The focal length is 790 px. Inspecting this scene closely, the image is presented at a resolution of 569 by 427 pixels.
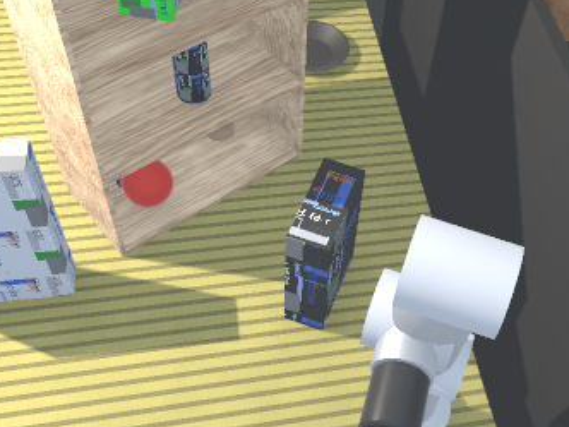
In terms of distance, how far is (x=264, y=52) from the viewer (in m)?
1.325

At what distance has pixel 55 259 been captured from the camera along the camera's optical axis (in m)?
1.175

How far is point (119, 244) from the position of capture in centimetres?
127.2

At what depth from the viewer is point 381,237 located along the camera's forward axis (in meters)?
1.327

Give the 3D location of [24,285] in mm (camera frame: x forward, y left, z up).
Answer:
(1219, 382, -107)

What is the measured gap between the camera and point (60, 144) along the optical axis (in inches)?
49.01

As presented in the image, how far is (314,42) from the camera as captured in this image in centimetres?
161.1

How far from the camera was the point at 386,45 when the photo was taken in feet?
6.284

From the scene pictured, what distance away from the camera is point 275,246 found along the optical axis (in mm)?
1314

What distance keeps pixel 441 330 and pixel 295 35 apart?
0.622m

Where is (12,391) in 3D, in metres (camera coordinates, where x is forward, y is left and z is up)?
(1.159, 0.381, -0.252)

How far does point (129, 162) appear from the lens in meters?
1.178

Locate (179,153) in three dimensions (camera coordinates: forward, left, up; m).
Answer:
(1.421, 0.183, 0.105)
